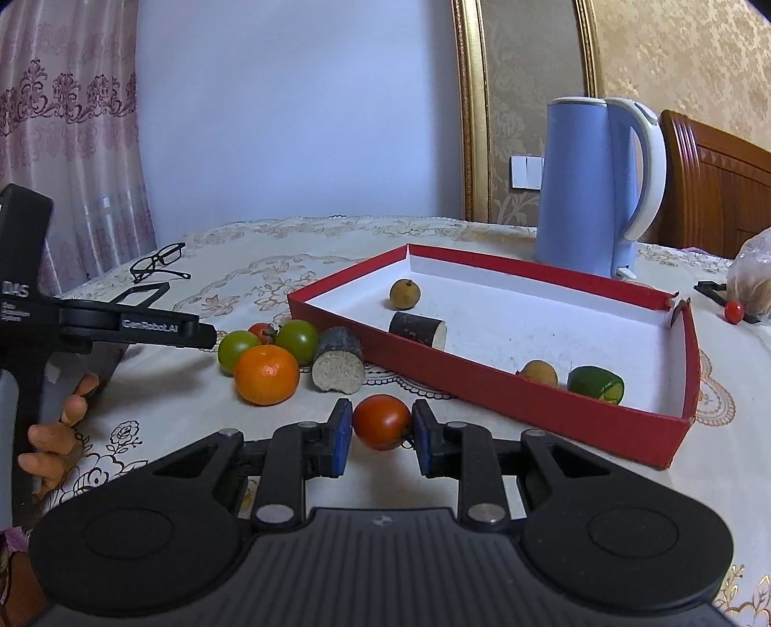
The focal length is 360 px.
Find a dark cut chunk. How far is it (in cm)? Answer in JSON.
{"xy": [338, 360], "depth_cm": 22.9}
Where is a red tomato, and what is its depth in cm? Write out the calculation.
Pixel: (381, 421)
Endpoints: (370, 448), (390, 395)
Size in the image = √((390 - 370)² + (448 - 395)²) = 57 px
Real size ≈ 2.2 cm
Depth = focal length · real size / size in the image = 360 · 2.2 / 57 = 13.9 cm
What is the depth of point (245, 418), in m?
0.218
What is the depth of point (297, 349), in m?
0.258
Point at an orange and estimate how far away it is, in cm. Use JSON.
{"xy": [266, 375], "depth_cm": 22.0}
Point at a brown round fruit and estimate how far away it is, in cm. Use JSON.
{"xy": [405, 294], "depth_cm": 33.1}
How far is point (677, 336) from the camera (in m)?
0.231
